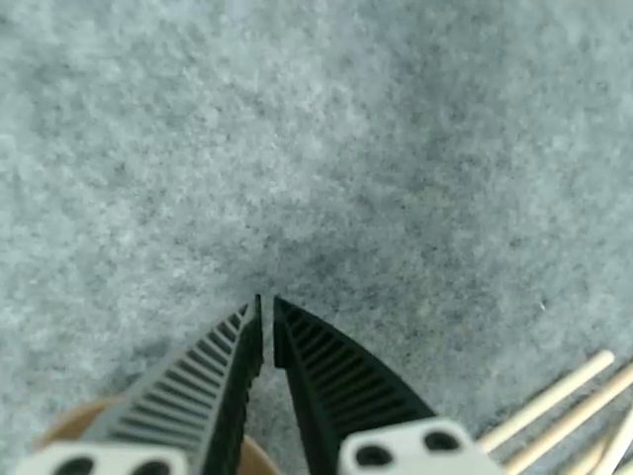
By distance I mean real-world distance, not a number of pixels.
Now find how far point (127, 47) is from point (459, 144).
91 mm
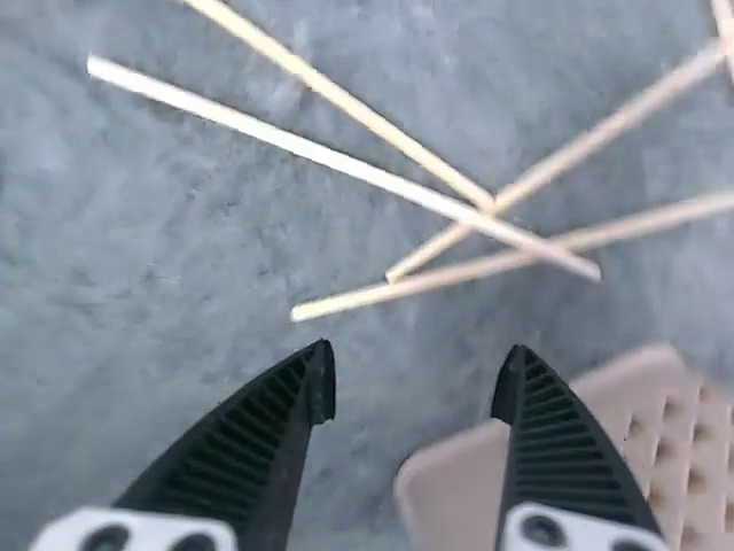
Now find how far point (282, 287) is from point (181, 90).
80 mm
